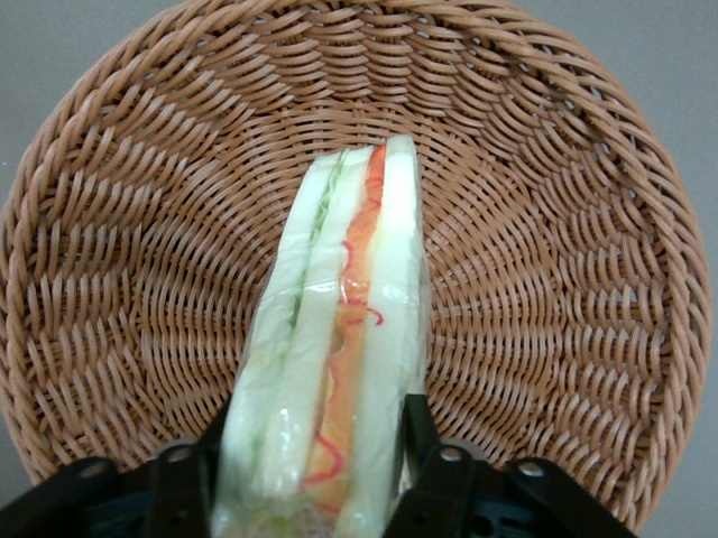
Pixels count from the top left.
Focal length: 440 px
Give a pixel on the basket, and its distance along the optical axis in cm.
<136, 223>, 21 cm

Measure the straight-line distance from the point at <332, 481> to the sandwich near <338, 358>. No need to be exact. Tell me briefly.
4 cm

